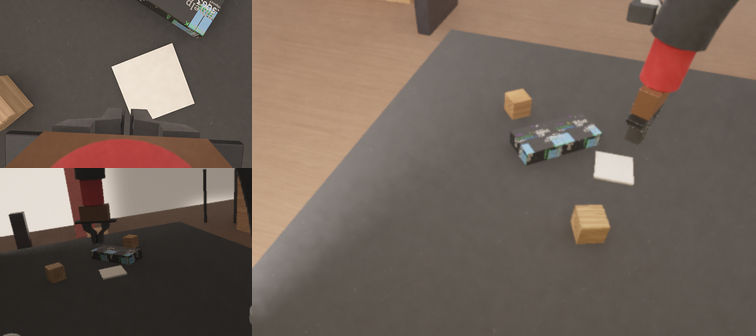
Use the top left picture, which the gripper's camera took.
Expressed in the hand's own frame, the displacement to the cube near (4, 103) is 11.3 centimetres to the left, 0.3 centimetres up and 6.0 centimetres forward.
